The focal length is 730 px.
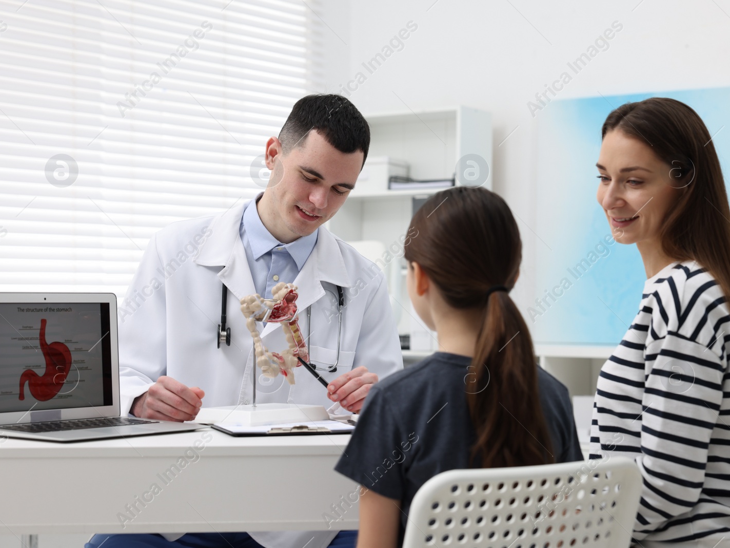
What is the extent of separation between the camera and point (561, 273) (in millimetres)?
3509

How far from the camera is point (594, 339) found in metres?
3.38

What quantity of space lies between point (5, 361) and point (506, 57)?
3.04 m

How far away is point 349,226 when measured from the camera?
4028mm

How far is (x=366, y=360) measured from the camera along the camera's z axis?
204 centimetres

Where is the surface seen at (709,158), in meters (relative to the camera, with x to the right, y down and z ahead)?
(0.64, -0.21, 1.35)

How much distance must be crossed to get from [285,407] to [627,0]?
9.46 feet

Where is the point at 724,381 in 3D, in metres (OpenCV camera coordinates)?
(0.60, 0.18, 1.23)

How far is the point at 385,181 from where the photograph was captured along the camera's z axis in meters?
3.72

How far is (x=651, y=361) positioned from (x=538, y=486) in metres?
0.40

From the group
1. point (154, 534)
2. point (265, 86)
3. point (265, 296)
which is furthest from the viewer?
point (265, 86)

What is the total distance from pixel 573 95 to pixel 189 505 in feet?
9.74

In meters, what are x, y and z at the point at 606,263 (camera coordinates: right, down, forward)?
(1.12, -0.05, 3.40)

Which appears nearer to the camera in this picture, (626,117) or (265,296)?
(626,117)

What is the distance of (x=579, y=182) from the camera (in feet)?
11.4

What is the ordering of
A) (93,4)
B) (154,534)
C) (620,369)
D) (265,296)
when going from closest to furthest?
(620,369) → (154,534) → (265,296) → (93,4)

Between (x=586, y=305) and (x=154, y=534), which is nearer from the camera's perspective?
(x=154, y=534)

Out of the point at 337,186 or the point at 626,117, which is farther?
the point at 337,186

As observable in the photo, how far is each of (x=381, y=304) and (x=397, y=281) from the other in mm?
1635

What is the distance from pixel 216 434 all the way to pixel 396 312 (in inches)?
98.0

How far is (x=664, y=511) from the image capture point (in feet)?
3.88

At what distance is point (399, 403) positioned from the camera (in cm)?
107

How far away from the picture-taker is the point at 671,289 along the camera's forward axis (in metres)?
1.24
